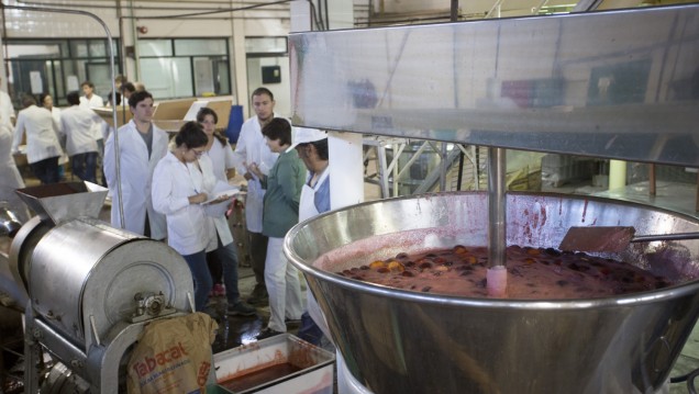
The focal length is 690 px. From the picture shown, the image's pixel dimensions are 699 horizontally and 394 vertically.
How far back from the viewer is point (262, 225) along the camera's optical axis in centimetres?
438

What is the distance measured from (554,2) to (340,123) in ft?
20.8

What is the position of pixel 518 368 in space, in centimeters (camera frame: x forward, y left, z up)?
(93, -23, -23)

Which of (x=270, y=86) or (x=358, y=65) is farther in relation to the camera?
(x=270, y=86)

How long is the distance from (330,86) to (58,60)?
10.9m

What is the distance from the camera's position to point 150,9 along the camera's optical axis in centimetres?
1150

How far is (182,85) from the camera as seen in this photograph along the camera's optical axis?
12.6 metres

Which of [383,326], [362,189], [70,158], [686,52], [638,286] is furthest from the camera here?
[70,158]

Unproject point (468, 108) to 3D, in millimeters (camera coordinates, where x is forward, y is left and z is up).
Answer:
(944, -163, 122)

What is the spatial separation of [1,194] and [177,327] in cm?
291

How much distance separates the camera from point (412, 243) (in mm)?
1608

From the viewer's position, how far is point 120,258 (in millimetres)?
2475

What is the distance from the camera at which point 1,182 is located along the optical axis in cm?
539

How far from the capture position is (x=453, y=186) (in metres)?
6.77

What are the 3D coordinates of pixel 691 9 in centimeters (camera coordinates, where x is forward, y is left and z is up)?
(73, -36, 20)

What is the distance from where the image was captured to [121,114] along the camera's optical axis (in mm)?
6684

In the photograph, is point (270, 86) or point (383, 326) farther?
point (270, 86)

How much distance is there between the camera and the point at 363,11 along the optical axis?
31.8ft

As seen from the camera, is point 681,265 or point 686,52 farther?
point 681,265

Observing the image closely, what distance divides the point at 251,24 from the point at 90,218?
10804 millimetres

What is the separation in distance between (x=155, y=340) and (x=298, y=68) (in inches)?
58.5

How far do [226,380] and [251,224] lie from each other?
1.55 m

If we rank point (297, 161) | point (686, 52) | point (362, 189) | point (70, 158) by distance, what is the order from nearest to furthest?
point (686, 52), point (362, 189), point (297, 161), point (70, 158)
